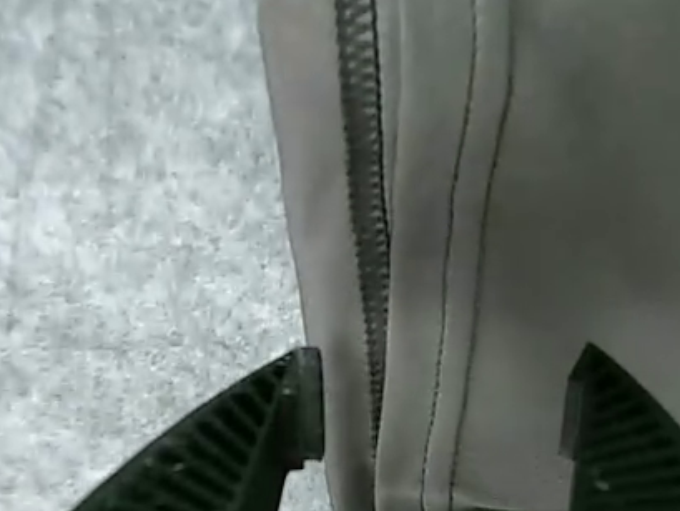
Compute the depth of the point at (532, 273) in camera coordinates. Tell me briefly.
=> Close to 13.5 centimeters.
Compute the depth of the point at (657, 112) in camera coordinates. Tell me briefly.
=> Close to 12.3 centimeters.
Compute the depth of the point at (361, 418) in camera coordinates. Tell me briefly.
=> Close to 14.8 centimeters.
